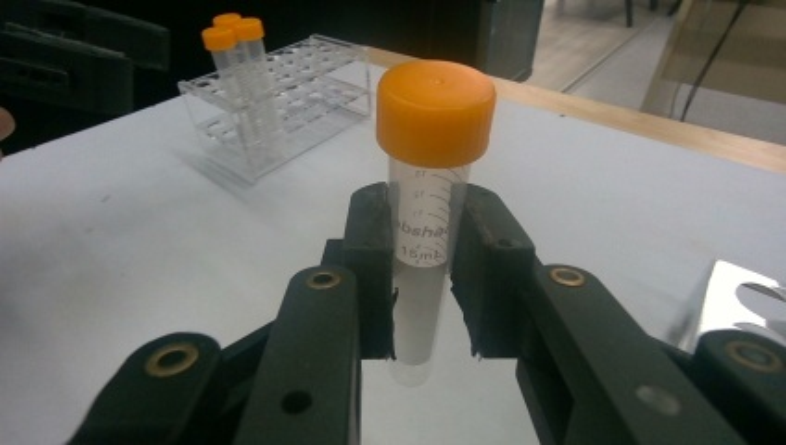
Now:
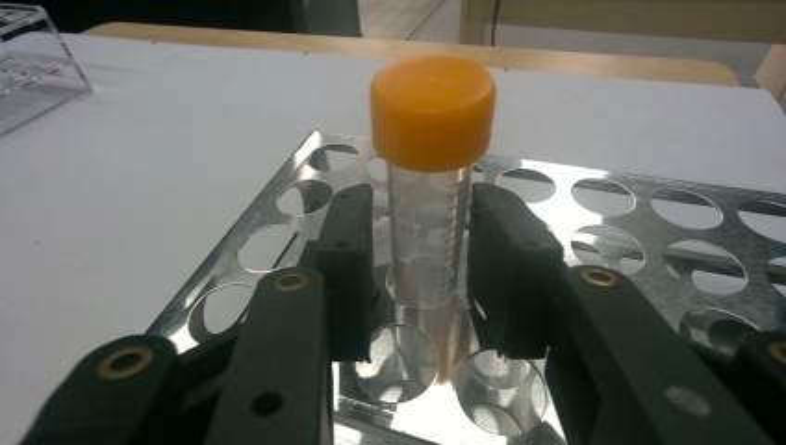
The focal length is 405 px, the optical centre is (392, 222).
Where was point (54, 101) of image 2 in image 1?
[347, 122]
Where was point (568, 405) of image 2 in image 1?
on the gripper
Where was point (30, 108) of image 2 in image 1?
[330, 126]
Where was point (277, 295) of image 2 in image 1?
on the gripper
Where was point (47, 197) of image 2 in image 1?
hidden
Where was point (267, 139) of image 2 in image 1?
[550, 206]
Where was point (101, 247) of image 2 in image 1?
hidden
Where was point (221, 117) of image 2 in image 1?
[497, 171]
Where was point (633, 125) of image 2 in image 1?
out of view
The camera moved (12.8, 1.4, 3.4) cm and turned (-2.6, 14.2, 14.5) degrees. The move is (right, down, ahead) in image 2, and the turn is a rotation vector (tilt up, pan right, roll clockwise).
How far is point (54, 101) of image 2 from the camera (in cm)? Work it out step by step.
In image 1: (347, 122)
Lens distortion: small
With the camera's turn undone = (347, 122) rotated by (2.6, -14.2, -14.5) degrees = (211, 124)
Shift in x = 211 - 54 = 157 px
Pixels from centre = 211 - 392 = -181 px
Depth = (focal length * move right - pixels from centre * move ahead) / shift = (405 * 12.8 - (-181) * 3.4) / 157 = (5184 - (-615.4)) / 157 = 5799.4 / 157 = 36.9 cm
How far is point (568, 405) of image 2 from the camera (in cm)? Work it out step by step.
In image 1: it moves with the camera, so can't triangulate
Depth by eye ≈ 7.0 cm
